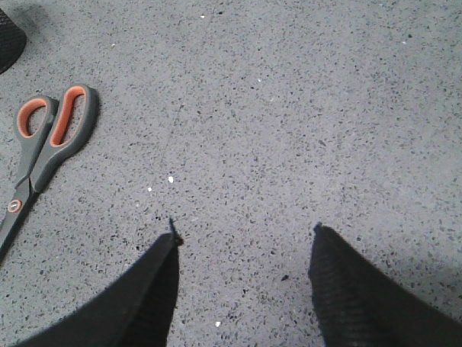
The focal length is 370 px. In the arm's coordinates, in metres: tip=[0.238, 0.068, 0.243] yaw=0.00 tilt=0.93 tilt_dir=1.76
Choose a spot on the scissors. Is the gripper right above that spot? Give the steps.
Scissors: pixel (44, 149)
Spot straight below the gripper: (300, 317)
Error right in the picture ≈ -0.197 m
Error up in the picture ≈ 0.139 m
Picture right, in the arm's axes = (cos(yaw), sin(yaw)) = (cos(0.00), sin(0.00)) = (1.000, 0.000)
Picture up, in the arm's axes = (-sin(yaw), cos(yaw)) = (0.000, 1.000)
Move = error right × picture right + error up × picture up = -0.197 × (1.000, 0.000) + 0.139 × (0.000, 1.000) = (-0.197, 0.139) m
New position = tip + move = (0.238, 0.068) + (-0.197, 0.139) = (0.041, 0.207) m
Length of the move = √((-0.197)² + 0.139²) = 0.241 m
Lined up (within 0.02 m)? 0.241 ≥ 0.02, so no
